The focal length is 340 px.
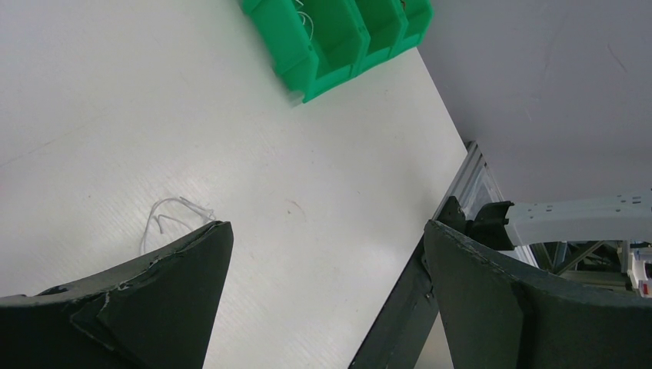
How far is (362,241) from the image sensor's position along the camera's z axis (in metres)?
0.535

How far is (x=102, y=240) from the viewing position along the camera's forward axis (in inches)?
12.10

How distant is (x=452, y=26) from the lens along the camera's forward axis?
2.316 ft

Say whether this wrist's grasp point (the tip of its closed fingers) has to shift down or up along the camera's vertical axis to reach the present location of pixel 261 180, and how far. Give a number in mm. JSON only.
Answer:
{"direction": "up", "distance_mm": 27}

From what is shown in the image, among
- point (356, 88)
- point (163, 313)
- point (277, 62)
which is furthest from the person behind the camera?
point (356, 88)

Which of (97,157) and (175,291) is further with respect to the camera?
(97,157)

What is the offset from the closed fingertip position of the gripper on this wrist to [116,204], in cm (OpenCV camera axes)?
(-20.5, -0.1, 16.9)

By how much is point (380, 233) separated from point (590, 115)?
514 mm

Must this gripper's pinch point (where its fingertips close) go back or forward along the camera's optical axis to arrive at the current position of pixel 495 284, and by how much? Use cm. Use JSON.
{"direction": "back", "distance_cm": 6.4}

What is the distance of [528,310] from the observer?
0.231 ft

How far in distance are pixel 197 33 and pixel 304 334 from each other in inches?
15.78

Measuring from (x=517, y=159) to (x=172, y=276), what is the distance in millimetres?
899

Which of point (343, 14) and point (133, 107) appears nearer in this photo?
point (133, 107)

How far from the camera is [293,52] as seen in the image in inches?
17.01

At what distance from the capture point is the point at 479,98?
777 mm

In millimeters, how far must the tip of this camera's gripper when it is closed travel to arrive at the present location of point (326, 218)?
342

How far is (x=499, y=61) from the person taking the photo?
2.305 ft

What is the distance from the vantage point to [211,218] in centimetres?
37.8

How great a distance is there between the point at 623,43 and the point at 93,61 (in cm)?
79.8

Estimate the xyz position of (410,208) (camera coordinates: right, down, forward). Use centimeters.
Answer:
(15.1, 4.1, 63.1)

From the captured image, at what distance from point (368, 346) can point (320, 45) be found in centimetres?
47.7

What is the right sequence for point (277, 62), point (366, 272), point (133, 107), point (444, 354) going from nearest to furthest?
point (133, 107)
point (277, 62)
point (366, 272)
point (444, 354)

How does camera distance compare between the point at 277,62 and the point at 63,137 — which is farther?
the point at 277,62

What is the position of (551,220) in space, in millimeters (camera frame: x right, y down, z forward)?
(339, 51, 509)

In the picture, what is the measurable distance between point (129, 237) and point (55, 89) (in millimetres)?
150

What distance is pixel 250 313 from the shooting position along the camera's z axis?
1.291ft

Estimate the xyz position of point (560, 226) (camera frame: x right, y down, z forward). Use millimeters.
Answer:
(352, 60, 506)
